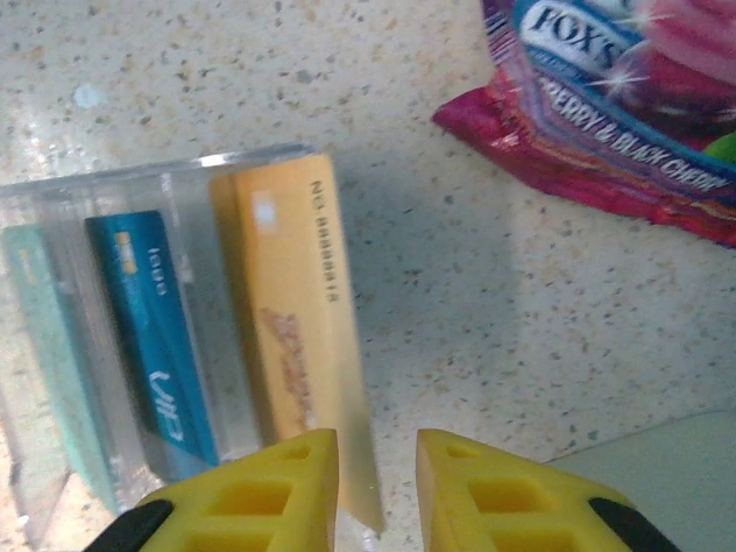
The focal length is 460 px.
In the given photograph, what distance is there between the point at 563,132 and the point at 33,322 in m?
0.186

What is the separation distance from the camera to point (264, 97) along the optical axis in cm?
15.0

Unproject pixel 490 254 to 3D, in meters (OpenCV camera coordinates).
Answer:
(0.044, -0.008, 0.162)

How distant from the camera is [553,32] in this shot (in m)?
0.114

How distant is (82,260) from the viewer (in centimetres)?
12.3

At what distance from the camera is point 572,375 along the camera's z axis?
17.2 cm

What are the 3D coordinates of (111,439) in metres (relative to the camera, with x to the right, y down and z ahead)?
(-0.071, 0.045, 0.125)

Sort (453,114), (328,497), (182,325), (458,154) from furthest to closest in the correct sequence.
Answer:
(458,154), (453,114), (182,325), (328,497)

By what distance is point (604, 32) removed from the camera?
0.112m

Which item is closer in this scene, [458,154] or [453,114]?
[453,114]

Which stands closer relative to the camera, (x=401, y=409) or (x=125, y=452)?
(x=125, y=452)

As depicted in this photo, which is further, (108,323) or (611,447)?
(611,447)

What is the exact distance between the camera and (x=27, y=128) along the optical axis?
15.0 centimetres

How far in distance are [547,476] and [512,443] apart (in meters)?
0.119

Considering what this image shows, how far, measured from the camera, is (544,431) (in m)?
0.177

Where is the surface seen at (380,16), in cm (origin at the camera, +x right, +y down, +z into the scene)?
(0.4, -8.3, 14.6)

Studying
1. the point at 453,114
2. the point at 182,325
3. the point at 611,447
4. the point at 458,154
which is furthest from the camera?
the point at 611,447

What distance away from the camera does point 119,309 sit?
13.1 centimetres

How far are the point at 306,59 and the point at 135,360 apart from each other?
10.7cm

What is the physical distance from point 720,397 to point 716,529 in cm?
6.3

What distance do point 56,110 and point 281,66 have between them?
7.5 centimetres

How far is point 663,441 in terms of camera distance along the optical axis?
171 mm

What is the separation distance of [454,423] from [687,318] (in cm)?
9.6
